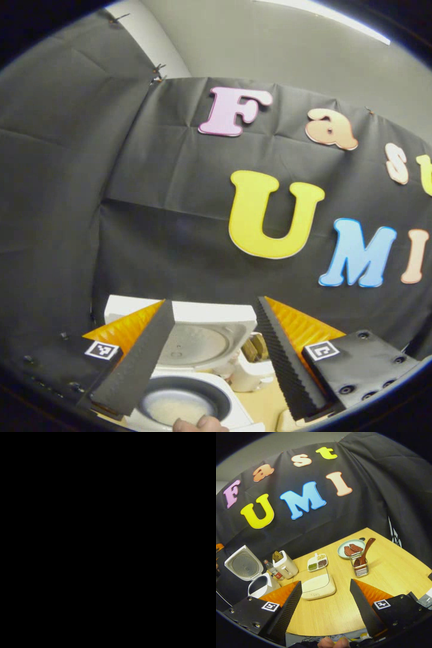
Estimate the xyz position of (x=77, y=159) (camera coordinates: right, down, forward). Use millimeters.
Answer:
(-571, -269, 607)

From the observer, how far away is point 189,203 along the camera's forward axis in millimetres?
782

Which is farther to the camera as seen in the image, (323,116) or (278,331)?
(323,116)

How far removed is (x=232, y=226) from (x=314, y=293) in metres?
0.480

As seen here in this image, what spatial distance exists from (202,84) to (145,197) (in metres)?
0.844

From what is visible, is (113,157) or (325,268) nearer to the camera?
(325,268)

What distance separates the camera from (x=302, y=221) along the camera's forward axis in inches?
27.65

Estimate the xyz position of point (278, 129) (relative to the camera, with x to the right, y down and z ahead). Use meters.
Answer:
(0.291, -0.465, 0.785)

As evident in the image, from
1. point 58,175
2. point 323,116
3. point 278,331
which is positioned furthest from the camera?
point 323,116

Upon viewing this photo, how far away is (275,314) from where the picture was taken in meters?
0.124

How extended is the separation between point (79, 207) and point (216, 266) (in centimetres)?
64.1

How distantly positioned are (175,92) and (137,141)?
1.447ft

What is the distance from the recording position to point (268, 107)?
0.810 meters

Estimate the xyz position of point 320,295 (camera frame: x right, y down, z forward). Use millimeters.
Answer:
(442, 379, 656)

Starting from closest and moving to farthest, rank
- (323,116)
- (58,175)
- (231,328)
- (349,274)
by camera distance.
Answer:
(231,328) → (58,175) → (349,274) → (323,116)

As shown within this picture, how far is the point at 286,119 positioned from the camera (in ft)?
2.565

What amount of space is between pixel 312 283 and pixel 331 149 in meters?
0.683

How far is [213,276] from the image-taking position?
0.727m

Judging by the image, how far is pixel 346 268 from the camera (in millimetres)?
651

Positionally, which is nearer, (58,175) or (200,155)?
(58,175)

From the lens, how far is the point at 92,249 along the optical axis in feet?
2.422

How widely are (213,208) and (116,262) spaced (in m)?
0.525

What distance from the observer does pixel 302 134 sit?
0.759m
